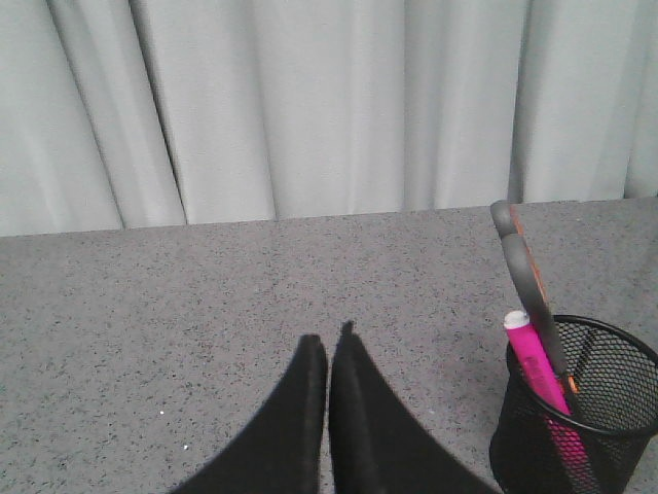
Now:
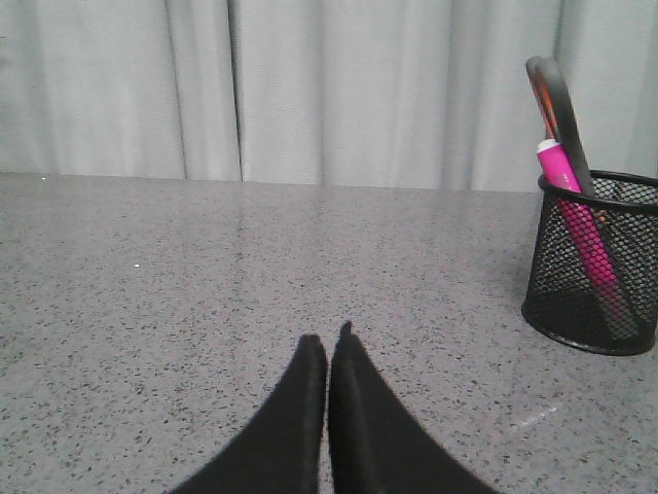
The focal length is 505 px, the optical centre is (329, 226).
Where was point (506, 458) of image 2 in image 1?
out of view
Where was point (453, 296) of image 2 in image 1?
hidden
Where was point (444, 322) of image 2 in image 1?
out of view
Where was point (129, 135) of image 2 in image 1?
[48, 188]
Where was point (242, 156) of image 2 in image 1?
[183, 198]
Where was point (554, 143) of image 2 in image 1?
[523, 321]
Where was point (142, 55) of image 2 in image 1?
[45, 103]
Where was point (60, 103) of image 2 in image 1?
out of view
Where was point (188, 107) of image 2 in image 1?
[112, 152]
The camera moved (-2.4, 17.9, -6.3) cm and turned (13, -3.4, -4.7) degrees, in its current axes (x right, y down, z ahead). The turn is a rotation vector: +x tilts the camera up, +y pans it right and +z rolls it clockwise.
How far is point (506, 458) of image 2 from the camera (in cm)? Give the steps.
In image 1: out of view, so can't triangulate
Depth by eye ≈ 22.9 cm
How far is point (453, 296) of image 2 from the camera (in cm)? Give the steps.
In image 1: hidden, so can't triangulate
Depth by eye ≈ 37.4 cm
